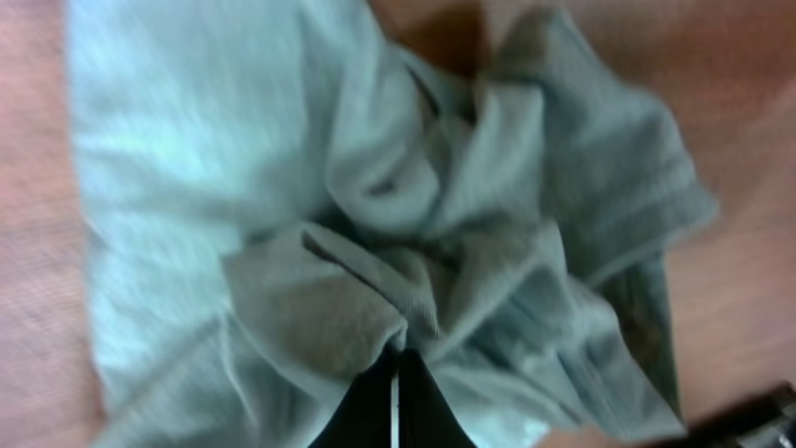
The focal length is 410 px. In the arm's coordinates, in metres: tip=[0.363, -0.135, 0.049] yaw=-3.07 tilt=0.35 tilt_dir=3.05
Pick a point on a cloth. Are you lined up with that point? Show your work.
Cloth: pixel (350, 203)
Where the gripper would land: (344, 252)
Offset right in the picture ≈ 0.000 m
Offset up in the picture ≈ 0.024 m
Picture right, in the arm's axes = (cos(yaw), sin(yaw)) = (cos(-3.07), sin(-3.07)) = (-0.997, -0.072)
Picture up, in the arm's axes = (-sin(yaw), cos(yaw)) = (0.072, -0.997)
Move = offset right · picture right + offset up · picture up = 0.000 · (-0.997, -0.072) + 0.024 · (0.072, -0.997) = (0.002, -0.024) m
New position = tip + move = (0.363, -0.135) + (0.002, -0.024) = (0.365, -0.159) m
Distance to move = √(0.002² + (-0.024)²) = 0.024 m
Lined up (within 0.02 m)? 0.024 ≥ 0.02, so no
